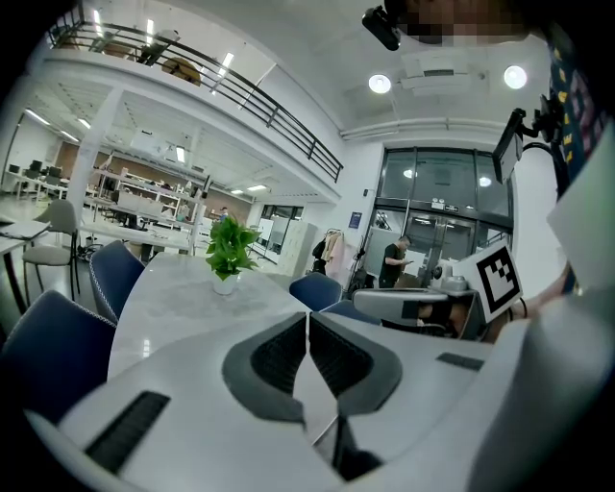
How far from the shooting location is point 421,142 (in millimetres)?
2842

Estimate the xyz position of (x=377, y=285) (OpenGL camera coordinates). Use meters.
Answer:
(1.724, -1.086, -3.315)

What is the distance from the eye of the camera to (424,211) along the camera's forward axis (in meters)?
2.865

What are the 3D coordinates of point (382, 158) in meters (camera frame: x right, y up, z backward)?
(2.221, 2.484, -3.650)

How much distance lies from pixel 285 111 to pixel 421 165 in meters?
3.670

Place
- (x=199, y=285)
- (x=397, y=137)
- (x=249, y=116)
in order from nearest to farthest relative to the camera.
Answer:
(x=199, y=285), (x=249, y=116), (x=397, y=137)

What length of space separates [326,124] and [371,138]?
1486 mm

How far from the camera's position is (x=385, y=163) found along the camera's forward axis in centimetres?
371.7

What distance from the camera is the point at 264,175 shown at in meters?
3.780

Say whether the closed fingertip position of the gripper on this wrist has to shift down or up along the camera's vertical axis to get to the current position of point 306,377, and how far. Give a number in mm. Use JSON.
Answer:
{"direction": "down", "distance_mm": 247}

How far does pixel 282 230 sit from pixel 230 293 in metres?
5.047

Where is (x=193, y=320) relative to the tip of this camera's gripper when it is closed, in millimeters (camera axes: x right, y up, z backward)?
(-335, -172, -214)

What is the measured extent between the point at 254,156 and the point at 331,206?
2566 mm

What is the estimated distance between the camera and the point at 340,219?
4.055 m

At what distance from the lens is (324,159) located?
3809 millimetres

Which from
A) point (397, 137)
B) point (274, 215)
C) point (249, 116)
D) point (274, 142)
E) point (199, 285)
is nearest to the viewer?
point (199, 285)

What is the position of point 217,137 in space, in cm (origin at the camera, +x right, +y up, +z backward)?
(-186.4, 216.8, -234.1)

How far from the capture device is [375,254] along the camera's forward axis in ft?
11.456

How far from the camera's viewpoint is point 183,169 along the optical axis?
1.675 meters

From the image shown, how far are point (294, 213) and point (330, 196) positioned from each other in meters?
1.984

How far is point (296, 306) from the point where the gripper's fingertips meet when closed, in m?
0.585

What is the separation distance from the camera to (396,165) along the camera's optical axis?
352.2cm

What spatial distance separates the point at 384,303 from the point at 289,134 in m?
3.753

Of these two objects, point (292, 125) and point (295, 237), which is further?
point (295, 237)

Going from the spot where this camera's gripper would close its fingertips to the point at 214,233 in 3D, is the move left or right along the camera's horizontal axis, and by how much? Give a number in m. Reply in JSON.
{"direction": "left", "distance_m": 0.336}

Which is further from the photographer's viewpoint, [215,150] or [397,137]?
[397,137]

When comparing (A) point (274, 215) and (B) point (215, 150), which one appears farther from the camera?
(A) point (274, 215)
